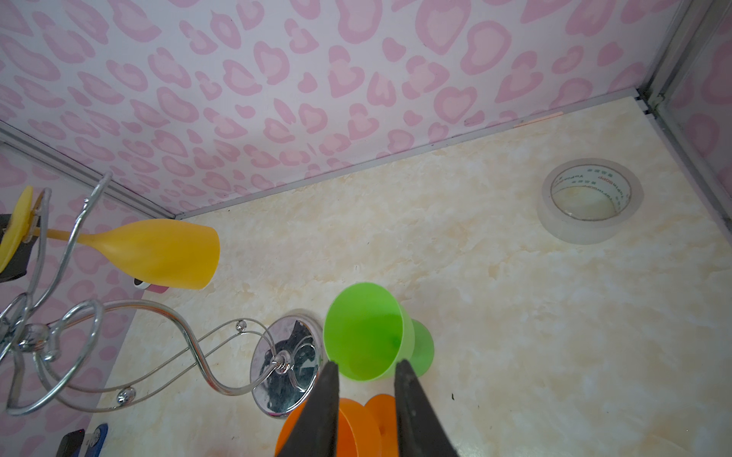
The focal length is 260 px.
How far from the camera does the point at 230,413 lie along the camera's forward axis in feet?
1.449

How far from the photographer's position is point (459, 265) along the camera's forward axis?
39.3cm

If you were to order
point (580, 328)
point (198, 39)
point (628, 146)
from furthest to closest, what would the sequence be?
1. point (198, 39)
2. point (628, 146)
3. point (580, 328)

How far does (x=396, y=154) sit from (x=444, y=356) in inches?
14.60

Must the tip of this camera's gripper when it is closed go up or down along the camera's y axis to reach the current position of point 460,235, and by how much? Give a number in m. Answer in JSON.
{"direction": "up", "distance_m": 0.043}

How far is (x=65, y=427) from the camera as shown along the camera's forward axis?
59.1cm

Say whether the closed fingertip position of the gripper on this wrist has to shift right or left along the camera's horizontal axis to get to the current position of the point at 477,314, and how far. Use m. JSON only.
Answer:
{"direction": "right", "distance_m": 0.158}

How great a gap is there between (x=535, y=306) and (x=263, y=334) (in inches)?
16.64

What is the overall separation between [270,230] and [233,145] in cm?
19.7

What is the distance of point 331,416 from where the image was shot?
0.072 metres

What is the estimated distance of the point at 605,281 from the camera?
31.4 centimetres

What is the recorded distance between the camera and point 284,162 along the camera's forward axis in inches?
24.10

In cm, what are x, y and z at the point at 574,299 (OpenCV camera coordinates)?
(26.3, 8.1, 31.9)

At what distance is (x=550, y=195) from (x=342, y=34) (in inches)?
14.37

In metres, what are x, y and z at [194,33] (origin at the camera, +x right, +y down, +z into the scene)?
(-0.261, -0.284, 0.393)

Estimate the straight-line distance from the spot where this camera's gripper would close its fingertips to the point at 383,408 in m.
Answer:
0.312

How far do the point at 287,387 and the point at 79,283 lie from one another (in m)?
0.658

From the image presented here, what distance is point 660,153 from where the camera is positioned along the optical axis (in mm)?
349

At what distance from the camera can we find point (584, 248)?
1.105 feet

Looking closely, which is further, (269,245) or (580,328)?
(269,245)

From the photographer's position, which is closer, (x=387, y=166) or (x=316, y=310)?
(x=316, y=310)

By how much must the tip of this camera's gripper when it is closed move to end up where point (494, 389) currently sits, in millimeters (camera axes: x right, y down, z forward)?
(161, 132, 219)

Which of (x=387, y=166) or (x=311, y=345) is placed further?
(x=387, y=166)

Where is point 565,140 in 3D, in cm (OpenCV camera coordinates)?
(32.3, -13.4, 40.9)

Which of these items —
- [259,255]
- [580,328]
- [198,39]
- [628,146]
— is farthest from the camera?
[259,255]

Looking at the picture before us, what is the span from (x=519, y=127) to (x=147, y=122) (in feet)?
2.413

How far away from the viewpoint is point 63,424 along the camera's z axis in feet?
1.936
